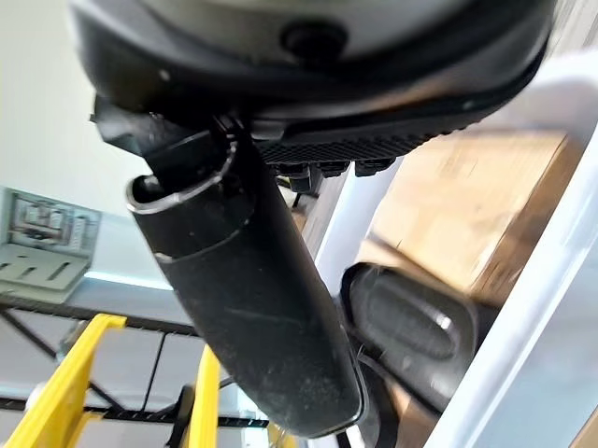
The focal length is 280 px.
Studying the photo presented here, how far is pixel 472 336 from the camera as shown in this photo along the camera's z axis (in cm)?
29.3

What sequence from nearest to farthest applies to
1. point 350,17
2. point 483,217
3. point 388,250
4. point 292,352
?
point 350,17
point 292,352
point 483,217
point 388,250

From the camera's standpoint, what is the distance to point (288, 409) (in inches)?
3.14

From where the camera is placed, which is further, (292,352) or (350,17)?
(292,352)

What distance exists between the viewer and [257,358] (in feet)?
0.23

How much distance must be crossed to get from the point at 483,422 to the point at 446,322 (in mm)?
106

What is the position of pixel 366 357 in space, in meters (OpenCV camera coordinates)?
(0.102, 0.185, 0.419)

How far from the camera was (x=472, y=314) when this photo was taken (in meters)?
0.30

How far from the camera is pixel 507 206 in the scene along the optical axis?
1.028 ft

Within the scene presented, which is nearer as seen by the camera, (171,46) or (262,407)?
(171,46)

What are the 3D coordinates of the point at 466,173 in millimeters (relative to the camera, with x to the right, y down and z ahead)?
(235, -84, 393)

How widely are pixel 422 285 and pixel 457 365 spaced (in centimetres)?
10.0

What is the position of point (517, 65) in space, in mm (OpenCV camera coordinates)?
(39, -30, 49)

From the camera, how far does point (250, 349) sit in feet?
0.22

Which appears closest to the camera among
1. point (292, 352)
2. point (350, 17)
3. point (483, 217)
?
point (350, 17)

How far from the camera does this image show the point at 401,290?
1.309 ft

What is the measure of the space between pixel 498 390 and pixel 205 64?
30.0 centimetres

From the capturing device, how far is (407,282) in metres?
0.39

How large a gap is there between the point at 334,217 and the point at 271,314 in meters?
0.53

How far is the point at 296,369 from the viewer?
0.07m

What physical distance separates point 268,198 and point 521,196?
34.6 cm

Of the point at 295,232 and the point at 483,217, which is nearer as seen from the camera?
the point at 295,232
